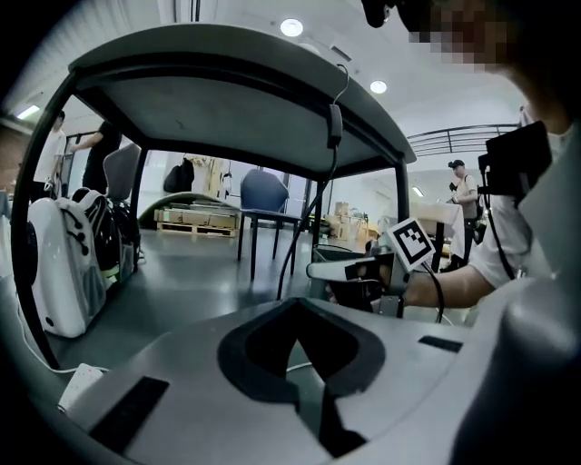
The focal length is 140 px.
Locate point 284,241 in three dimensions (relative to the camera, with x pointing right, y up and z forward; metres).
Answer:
(-0.139, -0.133, 2.276)

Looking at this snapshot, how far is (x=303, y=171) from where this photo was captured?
75.2 centimetres

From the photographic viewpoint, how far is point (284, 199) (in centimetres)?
126.5

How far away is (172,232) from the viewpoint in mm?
1543

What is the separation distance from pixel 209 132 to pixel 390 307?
73.2cm

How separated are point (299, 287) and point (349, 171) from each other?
2.342 ft

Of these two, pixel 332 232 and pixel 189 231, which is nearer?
pixel 189 231

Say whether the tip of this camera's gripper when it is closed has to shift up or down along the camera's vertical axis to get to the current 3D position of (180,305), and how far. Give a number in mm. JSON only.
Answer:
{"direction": "down", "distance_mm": 253}

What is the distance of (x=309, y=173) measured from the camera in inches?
30.38

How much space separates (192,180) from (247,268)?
279.2 centimetres

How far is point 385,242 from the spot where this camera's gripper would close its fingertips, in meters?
0.149

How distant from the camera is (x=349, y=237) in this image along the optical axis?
407.0cm

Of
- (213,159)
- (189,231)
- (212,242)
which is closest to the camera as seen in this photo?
(212,242)

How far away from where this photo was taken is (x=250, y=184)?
107.6cm

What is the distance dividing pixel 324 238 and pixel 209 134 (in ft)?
2.813

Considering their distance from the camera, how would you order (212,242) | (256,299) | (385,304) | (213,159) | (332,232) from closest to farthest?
1. (385,304)
2. (256,299)
3. (212,242)
4. (213,159)
5. (332,232)

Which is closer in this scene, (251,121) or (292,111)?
(292,111)

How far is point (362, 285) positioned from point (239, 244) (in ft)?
3.476

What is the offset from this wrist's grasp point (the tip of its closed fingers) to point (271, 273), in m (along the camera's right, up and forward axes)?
(-0.158, -0.237, 0.843)

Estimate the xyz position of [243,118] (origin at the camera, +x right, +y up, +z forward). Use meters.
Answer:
(-0.157, 0.366, 0.351)

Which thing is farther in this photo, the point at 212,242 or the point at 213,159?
the point at 213,159

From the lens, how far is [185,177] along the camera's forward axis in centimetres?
222.3

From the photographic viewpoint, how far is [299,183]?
4.066m

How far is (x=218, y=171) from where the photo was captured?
249.1cm

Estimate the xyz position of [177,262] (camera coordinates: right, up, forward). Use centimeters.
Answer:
(-82.8, -20.8, 80.9)

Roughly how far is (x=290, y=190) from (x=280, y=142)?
359.0cm

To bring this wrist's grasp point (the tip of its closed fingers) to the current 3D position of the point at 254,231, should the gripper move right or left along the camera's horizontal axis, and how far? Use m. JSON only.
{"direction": "left", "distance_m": 0.243}
